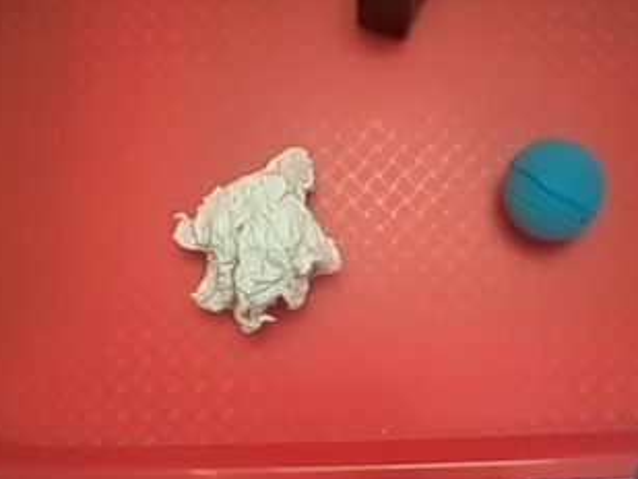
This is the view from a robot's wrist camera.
Prompt: tray visible? Return a boolean.
Response: True

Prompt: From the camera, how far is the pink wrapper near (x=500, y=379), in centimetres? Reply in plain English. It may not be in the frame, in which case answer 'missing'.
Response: missing

Prompt: Depth of the blue ball near (x=554, y=188) from the viewer, in centimetres? Reply in plain English. It may not be in the frame, in which case answer 'missing'.
Response: The distance from the camera to the blue ball near (x=554, y=188) is 25 cm.

Prompt: Depth reading at pixel (x=333, y=34), in centimetres? Reply in plain English.
Response: The camera sees pixel (x=333, y=34) at a depth of 30 cm.

Prompt: Give the pixel coordinates of a crumpled white paper. It may not be in the frame, in which case answer 'missing'.
Response: (x=254, y=236)

